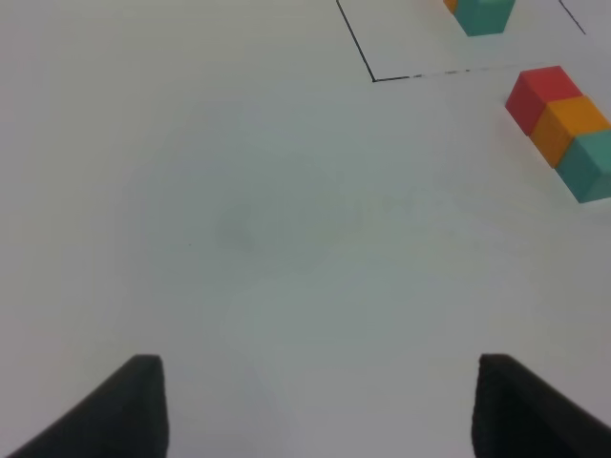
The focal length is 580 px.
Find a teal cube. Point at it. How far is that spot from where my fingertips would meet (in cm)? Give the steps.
Where the fingertips would meet: at (326, 373), depth: about 12.4 cm
Teal cube: at (478, 16), depth: about 55.9 cm
Ahead = object depth - fingertip depth = 55.9 - 12.4 = 43.5 cm
Right of the fingertips: about 15.7 cm
Down from the fingertips: about -23.7 cm
Straight-line distance = sqrt(ahead^2 + right^2 + down^2) = sqrt(43.5^2 + 15.7^2 + (-23.7)^2) = 52.0 cm
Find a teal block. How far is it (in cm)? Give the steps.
Position in the image: (584, 167)
Edge pixels: (583, 135), (583, 201)
Apparent size = 201 - 135 = 66 px
Actual size: about 5.0 cm
Distance from the camera = focal length * actual size / apparent size = 580 * 5.0 / 66 = 43.9 cm
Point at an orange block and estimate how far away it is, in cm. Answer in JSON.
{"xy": [567, 118], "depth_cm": 45.6}
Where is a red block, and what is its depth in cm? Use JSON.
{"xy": [539, 86], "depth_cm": 47.9}
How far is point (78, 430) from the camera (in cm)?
8.9
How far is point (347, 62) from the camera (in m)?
0.544
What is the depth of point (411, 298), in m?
0.396
